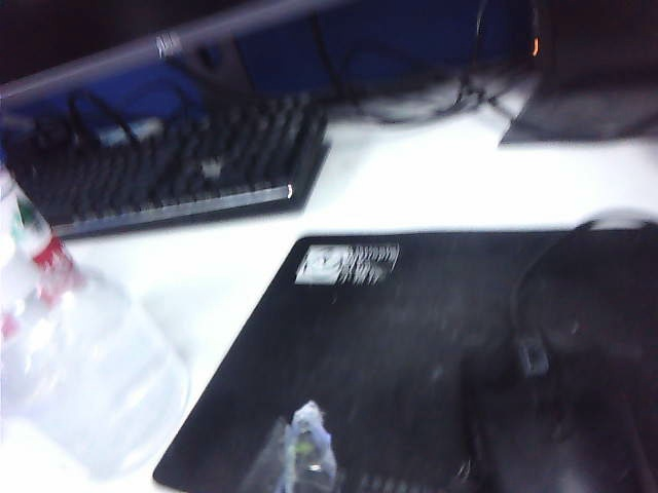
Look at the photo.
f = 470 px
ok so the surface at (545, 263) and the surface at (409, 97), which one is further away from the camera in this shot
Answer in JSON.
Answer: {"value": "surface at (409, 97)"}
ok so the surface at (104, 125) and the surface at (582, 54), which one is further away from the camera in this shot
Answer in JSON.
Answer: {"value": "surface at (104, 125)"}
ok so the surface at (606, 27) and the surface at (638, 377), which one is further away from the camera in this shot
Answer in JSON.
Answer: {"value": "surface at (606, 27)"}
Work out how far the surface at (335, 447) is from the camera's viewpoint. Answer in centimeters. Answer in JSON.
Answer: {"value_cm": 22.9}
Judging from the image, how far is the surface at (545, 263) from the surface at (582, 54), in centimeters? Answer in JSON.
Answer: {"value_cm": 21.2}
